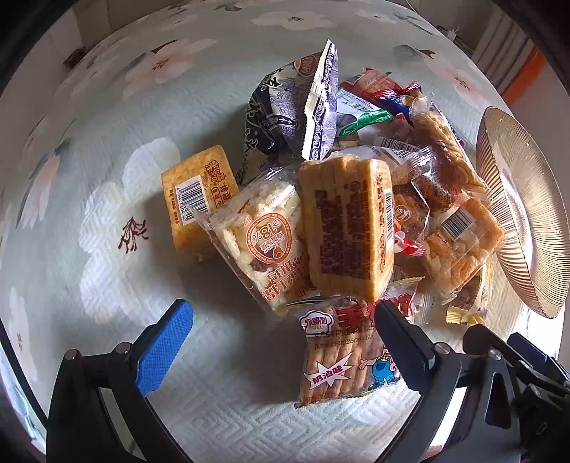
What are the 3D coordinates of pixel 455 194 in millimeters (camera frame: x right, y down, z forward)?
(143, -36, 138)

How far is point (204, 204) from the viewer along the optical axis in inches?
5.68

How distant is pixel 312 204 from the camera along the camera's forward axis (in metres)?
0.11

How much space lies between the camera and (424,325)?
0.501 ft

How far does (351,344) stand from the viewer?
0.13 m

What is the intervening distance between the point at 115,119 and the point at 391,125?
1.242 feet

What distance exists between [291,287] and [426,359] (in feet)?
0.27

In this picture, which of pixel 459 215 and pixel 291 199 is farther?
pixel 459 215

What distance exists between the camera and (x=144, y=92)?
24.4 cm

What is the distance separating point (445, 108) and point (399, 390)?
0.39m

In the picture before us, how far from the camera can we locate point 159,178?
194mm

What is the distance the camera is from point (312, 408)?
0.14 metres

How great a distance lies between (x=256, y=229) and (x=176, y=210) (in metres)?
0.07

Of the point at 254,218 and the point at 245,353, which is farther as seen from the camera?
the point at 245,353

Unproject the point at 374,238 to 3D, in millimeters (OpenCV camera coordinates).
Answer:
(43, 0, 97)

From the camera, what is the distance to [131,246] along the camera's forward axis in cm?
17.5

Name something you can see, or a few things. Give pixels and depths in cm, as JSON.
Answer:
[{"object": "blue-and-white patterned bag", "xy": [296, 110], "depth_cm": 13.3}, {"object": "flat orange cracker pack", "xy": [196, 199], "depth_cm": 14.6}, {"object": "tall wrapped cake bar", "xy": [351, 228], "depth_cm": 10.1}]

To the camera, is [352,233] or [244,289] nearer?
[352,233]
